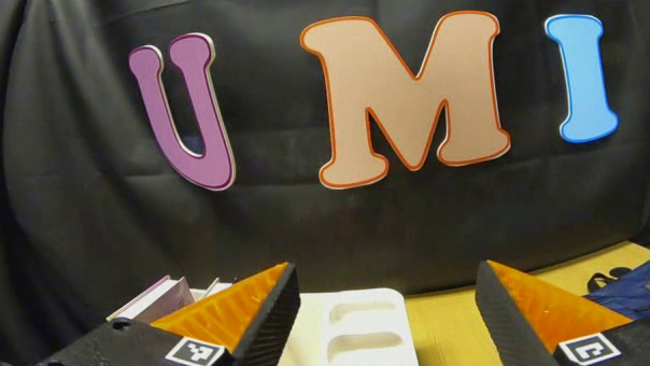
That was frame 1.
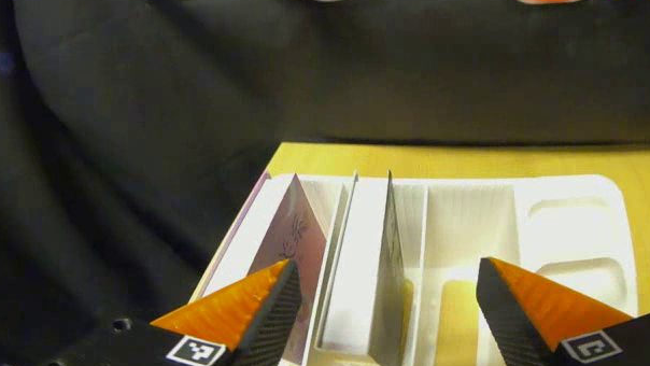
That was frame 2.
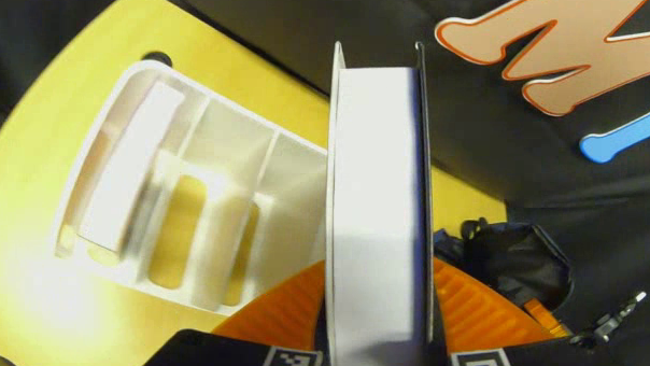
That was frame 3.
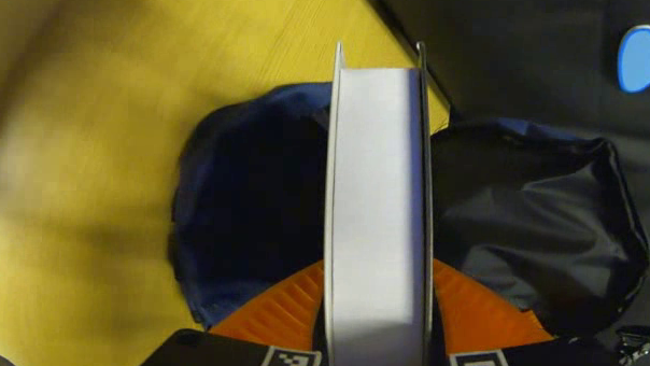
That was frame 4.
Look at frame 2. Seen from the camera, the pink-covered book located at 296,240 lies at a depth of 293 mm.
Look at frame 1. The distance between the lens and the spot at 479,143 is 565 mm.
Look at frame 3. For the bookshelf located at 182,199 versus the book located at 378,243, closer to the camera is the book.
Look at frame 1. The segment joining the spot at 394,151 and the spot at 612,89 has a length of 520 mm.
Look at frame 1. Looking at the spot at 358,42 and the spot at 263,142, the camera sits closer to the spot at 358,42.
